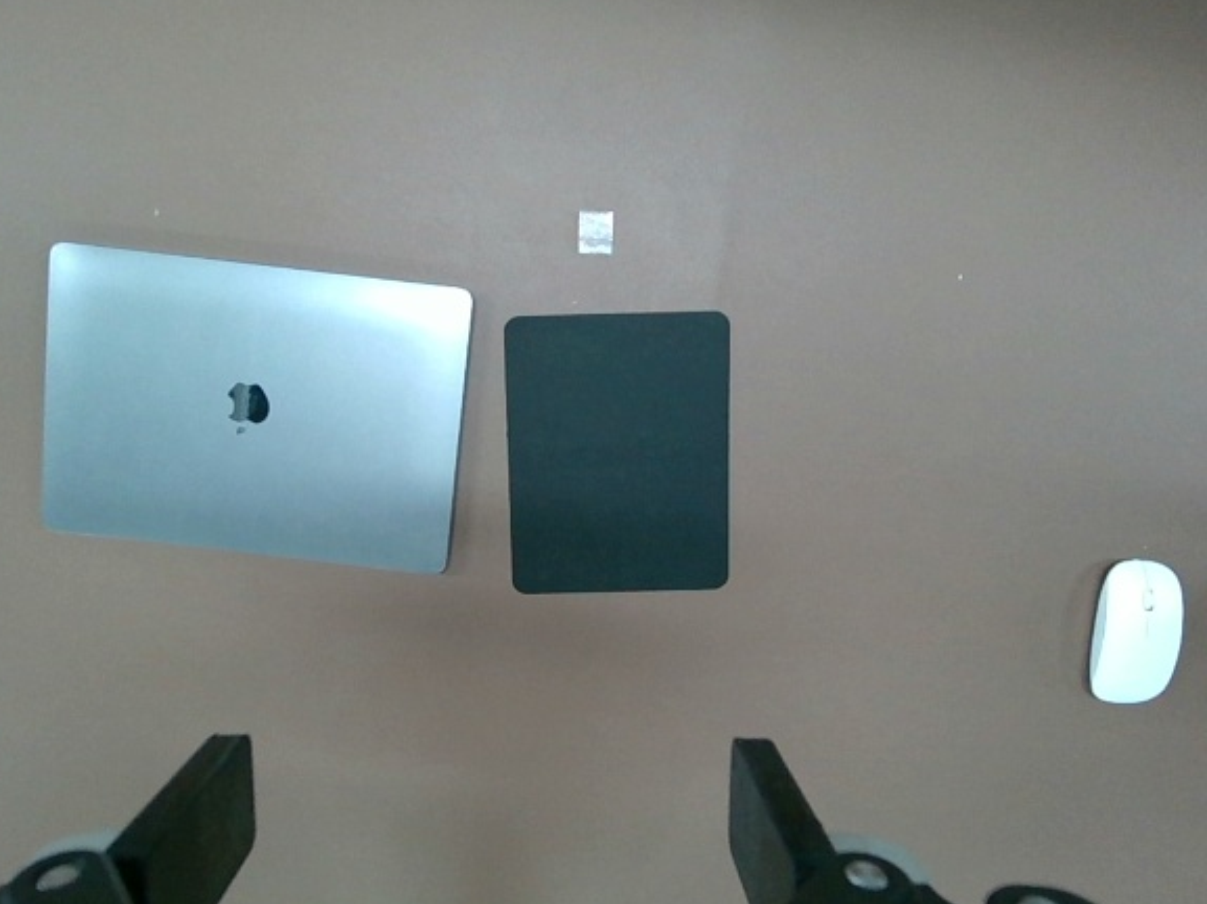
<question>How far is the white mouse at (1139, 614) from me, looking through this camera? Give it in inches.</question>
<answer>23.5 in</answer>
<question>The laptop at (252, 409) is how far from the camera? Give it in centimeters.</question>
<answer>58.5 cm</answer>
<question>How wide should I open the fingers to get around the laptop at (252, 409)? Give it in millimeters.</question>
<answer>209 mm</answer>
